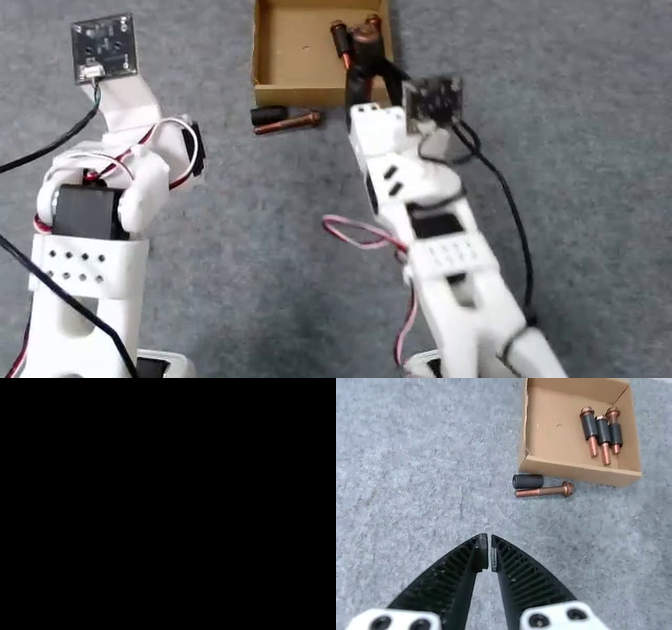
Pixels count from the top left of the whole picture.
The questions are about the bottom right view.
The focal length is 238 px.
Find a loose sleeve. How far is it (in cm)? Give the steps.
Location: (527, 481)
Edges: (512, 481), (543, 481)
Size in pixels = 543 - 512 = 31 px
Real size: about 3.9 cm
Depth = focal length * real size / size in pixels = 238 * 3.9 / 31 = 29.9 cm
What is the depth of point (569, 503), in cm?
30.9
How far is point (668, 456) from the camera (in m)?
0.348
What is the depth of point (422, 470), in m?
0.307
